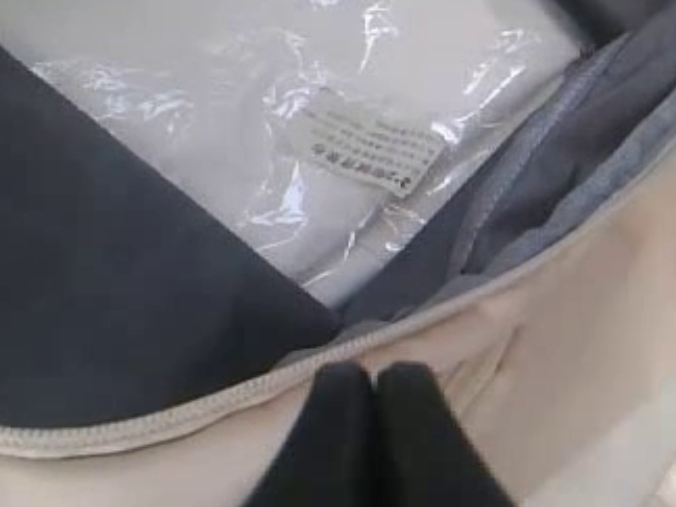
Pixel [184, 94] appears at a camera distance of 33.0 centimetres.
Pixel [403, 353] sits 22.8 centimetres from the camera.
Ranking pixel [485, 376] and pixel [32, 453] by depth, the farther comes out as pixel [485, 376].
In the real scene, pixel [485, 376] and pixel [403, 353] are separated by 6.3 centimetres, point to point.
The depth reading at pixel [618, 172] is 28.7 centimetres.
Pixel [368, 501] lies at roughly 9.0 centimetres from the camera.
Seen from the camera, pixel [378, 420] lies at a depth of 10.1 centimetres.
